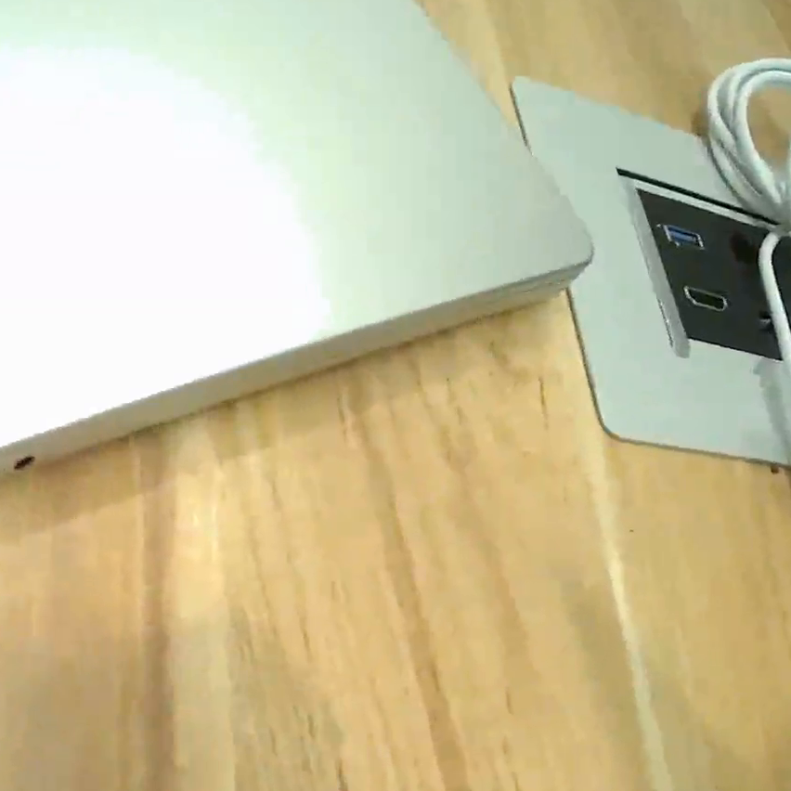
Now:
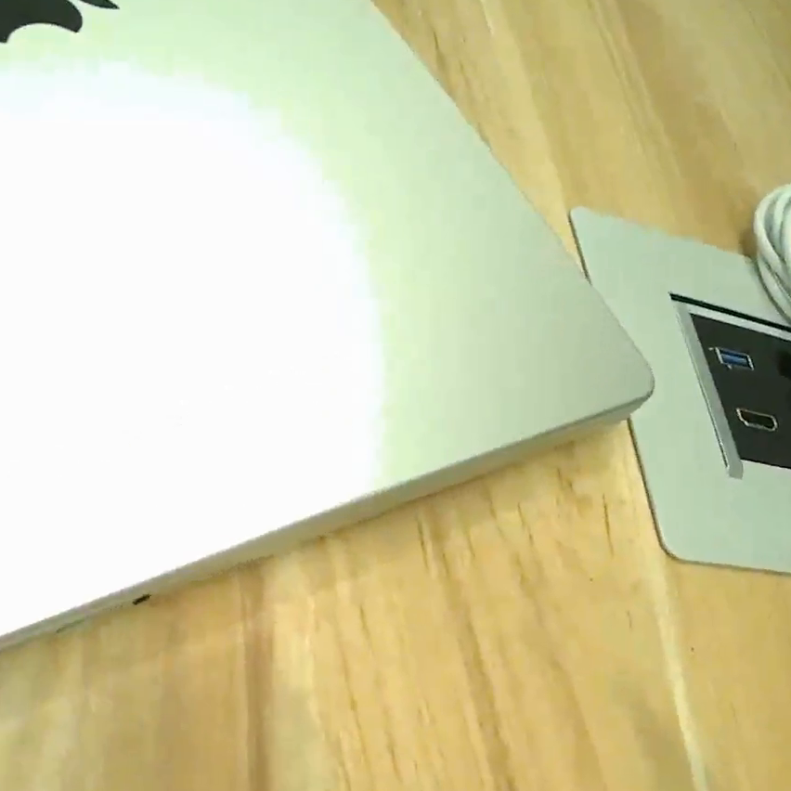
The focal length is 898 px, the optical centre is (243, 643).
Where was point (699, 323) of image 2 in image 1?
[646, 199]
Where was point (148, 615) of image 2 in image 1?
[35, 481]
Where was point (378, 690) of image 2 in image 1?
[289, 565]
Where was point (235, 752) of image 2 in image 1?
[131, 628]
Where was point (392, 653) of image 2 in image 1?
[305, 526]
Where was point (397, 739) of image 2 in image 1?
[309, 616]
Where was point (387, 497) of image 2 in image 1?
[299, 358]
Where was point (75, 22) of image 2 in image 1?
out of view
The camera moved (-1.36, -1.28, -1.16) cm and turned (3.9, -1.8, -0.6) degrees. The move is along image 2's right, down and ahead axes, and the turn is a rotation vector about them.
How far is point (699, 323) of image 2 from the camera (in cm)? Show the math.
Match in image 1: (646, 199)
Lens distortion: too large to triangulate
Depth: about 26.6 cm
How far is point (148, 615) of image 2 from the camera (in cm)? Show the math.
Match in image 1: (35, 481)
Lens distortion: small
Corrected for the turn = (35, 481) rotated by (-3.9, 1.8, 0.6) degrees = (68, 542)
Parallax in x = 68 - 148 = -80 px
Pixels from centre = 68 - 243 = -175 px
Depth = (focal length * move right - pixels from centre * move ahead) / parallax = (898 * (-1.36) - (-175) * (-1.16)) / (-80) = (-1221.28 - 203) / (-80) = -1424.28 / (-80) = 17.8 cm
